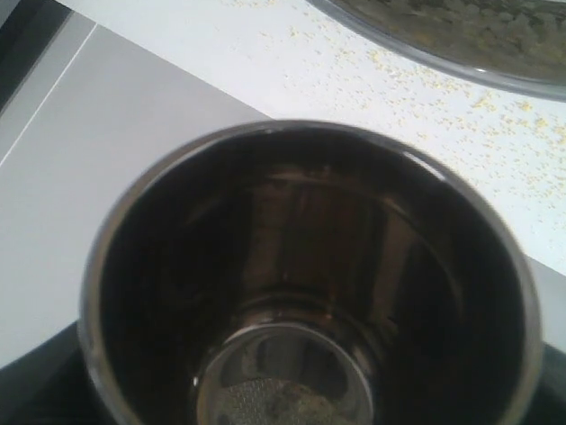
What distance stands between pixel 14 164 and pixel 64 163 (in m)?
0.065

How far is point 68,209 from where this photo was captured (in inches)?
25.31

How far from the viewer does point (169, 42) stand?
1.444 ft

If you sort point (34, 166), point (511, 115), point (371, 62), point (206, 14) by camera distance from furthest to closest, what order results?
1. point (34, 166)
2. point (206, 14)
3. point (371, 62)
4. point (511, 115)

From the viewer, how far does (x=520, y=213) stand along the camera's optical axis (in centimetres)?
38.7

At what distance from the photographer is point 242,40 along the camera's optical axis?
348mm

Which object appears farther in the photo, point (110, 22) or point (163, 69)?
point (163, 69)

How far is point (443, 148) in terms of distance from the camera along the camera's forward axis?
0.348m

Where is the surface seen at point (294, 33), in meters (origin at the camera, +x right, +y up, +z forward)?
(0.008, 0.122, 0.297)

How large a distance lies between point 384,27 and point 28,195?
62.2 cm

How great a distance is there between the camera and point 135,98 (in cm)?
65.6

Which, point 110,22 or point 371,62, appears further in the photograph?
point 110,22

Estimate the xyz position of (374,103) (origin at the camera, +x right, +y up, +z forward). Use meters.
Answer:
(0.070, 0.083, 0.333)

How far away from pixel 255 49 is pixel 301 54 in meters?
0.051

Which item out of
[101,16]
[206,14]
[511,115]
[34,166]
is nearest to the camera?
[511,115]

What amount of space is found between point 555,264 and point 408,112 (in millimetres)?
257

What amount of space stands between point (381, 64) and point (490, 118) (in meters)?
0.075

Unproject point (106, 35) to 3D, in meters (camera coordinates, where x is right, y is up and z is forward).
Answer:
(-0.261, 0.262, 0.651)

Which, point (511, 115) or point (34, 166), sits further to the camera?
point (34, 166)

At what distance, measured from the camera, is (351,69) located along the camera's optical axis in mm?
303

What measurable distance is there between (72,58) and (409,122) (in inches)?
21.06

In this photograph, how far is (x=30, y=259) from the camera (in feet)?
2.079

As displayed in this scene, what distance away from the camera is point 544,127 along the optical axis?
0.836 ft
